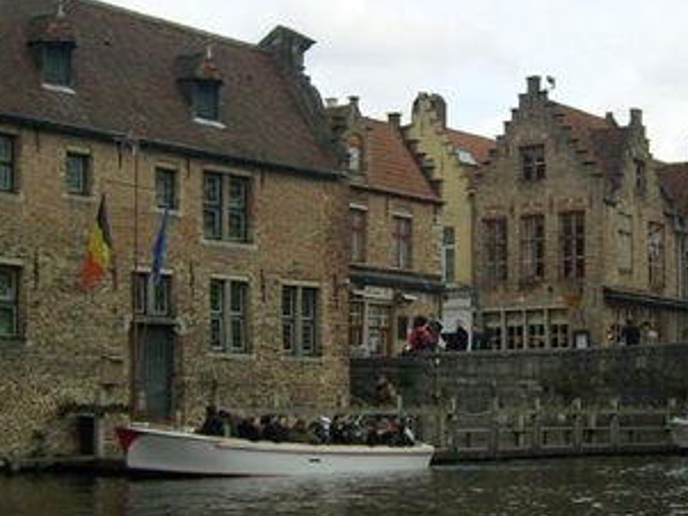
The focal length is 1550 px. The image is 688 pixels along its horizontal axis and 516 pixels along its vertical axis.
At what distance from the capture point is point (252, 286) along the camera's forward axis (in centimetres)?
3928

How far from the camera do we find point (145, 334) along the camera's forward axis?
120ft

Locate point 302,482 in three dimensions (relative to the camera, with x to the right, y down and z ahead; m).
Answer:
(-0.75, 4.17, 28.97)

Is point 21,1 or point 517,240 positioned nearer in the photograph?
point 21,1

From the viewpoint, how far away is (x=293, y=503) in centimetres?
2389

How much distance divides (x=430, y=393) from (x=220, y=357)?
8577 millimetres

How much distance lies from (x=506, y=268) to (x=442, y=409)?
2162 cm

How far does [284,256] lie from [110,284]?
19.3ft

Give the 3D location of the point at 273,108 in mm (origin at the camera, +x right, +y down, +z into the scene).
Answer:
(-1914, -4071, 42381)

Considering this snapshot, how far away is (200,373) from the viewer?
123 ft

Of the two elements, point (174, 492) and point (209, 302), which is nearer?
point (174, 492)

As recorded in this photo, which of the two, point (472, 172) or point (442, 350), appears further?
point (472, 172)

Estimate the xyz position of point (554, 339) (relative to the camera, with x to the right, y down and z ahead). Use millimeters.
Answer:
(7836, 3036, 57468)

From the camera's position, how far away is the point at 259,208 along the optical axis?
3963 centimetres

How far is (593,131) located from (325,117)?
63.7 feet

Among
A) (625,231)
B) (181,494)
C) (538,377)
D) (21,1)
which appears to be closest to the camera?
(181,494)

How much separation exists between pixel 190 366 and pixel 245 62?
33.3 ft

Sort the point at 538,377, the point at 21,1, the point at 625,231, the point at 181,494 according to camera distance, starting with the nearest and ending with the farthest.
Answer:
the point at 181,494
the point at 21,1
the point at 538,377
the point at 625,231

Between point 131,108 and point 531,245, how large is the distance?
2442 centimetres

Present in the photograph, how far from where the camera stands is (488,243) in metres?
59.6

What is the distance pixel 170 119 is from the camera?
3809 cm

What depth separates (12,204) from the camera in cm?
3375

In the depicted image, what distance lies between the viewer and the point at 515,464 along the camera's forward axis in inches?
1466
